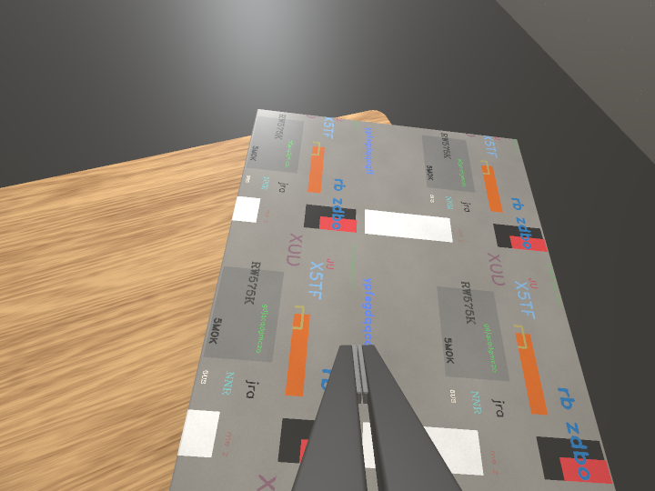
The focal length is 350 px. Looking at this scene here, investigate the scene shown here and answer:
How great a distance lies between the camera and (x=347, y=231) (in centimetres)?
20.5

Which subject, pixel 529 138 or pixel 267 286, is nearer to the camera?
pixel 267 286

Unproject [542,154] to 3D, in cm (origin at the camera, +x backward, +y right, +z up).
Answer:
(-31.5, 19.3, 8.2)

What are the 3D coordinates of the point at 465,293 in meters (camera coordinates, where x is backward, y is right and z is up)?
(-0.193, 0.076, -0.026)

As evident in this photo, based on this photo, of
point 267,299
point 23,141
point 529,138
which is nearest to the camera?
point 267,299

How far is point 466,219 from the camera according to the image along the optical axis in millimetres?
218

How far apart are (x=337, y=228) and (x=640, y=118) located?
22.31 inches

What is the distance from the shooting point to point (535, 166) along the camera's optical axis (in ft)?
1.006

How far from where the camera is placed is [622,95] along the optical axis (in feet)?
1.718

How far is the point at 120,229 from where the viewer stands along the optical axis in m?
0.239

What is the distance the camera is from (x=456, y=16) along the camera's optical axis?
415 mm

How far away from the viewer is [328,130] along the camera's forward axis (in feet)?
0.800

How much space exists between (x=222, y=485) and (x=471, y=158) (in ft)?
0.769

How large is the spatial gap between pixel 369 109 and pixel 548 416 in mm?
266

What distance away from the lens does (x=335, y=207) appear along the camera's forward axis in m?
0.213

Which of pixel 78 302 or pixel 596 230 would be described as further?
pixel 596 230

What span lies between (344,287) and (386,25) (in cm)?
34.1
